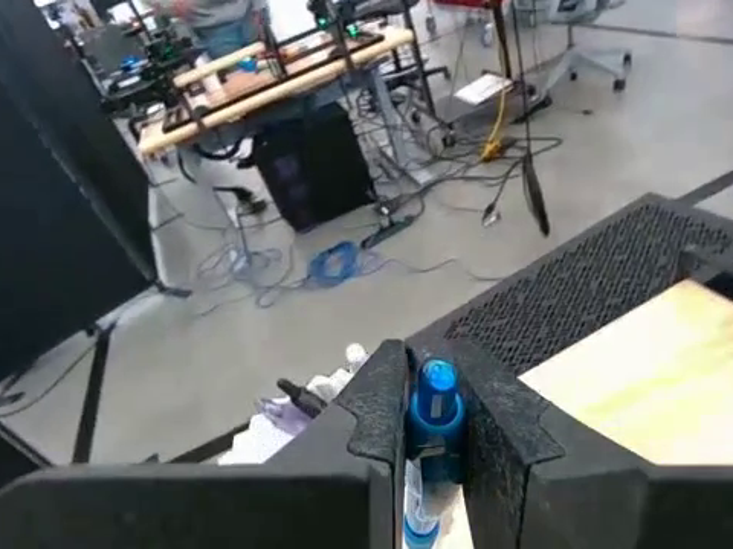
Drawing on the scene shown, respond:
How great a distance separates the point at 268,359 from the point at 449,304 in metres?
0.716

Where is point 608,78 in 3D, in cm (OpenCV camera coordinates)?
(139.4, -113.0, 278.9)

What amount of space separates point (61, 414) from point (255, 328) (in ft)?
2.898

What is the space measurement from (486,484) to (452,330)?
78.4cm

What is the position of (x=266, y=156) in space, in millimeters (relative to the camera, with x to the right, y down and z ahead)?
(-462, -548, 2313)

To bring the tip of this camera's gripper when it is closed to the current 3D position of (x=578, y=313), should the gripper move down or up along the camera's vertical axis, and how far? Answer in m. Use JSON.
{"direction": "down", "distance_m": 0.043}

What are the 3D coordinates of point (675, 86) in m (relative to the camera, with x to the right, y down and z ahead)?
(1.592, -0.971, 2.474)

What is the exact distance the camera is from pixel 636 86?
8.512ft

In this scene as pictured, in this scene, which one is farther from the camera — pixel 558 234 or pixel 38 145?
pixel 38 145

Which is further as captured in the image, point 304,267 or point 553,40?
point 553,40

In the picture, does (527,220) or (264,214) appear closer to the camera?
(527,220)

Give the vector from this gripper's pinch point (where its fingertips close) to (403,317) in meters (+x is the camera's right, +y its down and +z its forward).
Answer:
(0.124, 0.139, 1.696)

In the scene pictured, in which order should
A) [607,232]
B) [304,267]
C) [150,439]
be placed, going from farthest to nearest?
[304,267] > [150,439] > [607,232]

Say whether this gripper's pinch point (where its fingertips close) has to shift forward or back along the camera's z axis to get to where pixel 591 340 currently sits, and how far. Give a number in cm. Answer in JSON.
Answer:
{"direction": "forward", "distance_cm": 25.5}

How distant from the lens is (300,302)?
6.893ft

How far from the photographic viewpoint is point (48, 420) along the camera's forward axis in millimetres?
2076

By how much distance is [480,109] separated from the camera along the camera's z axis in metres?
2.906

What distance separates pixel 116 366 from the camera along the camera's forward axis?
2213 mm

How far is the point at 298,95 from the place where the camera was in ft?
7.123

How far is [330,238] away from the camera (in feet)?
7.944

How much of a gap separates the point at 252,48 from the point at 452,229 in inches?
45.68

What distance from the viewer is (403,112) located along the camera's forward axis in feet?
10.196

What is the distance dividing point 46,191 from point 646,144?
2.667 metres

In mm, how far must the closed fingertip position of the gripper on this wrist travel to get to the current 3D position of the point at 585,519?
62

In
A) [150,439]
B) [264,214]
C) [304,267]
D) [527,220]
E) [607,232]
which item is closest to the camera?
[607,232]

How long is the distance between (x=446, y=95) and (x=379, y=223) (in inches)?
48.43

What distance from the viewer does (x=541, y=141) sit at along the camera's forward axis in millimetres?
2475
